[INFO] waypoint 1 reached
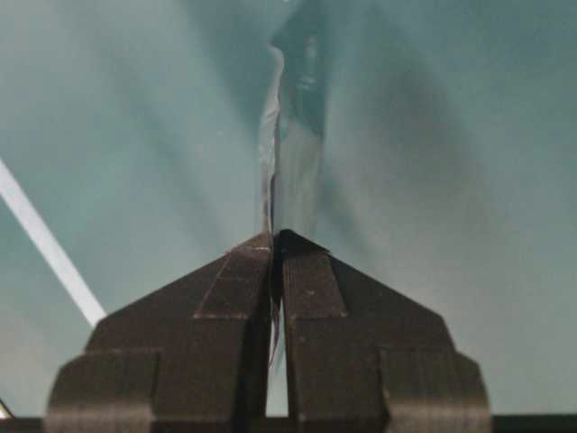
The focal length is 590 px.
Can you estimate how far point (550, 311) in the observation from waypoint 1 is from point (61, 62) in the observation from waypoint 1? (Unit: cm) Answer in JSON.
{"estimate_cm": 31.6}
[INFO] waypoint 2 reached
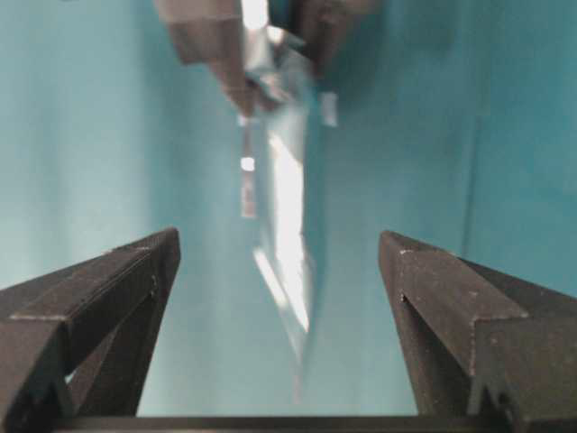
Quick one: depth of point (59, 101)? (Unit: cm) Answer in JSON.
{"estimate_cm": 30.5}
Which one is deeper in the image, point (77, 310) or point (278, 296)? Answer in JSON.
{"estimate": "point (278, 296)"}
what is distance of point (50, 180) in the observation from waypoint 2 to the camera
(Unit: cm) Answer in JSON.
{"estimate_cm": 31.9}
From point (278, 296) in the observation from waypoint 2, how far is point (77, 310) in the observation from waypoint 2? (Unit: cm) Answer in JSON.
{"estimate_cm": 26.8}
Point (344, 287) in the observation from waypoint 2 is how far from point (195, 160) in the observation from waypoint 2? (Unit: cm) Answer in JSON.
{"estimate_cm": 12.2}
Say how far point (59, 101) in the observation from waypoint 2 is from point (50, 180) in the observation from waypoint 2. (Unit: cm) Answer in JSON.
{"estimate_cm": 4.4}
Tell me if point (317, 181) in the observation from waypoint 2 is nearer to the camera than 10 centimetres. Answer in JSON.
{"estimate": false}
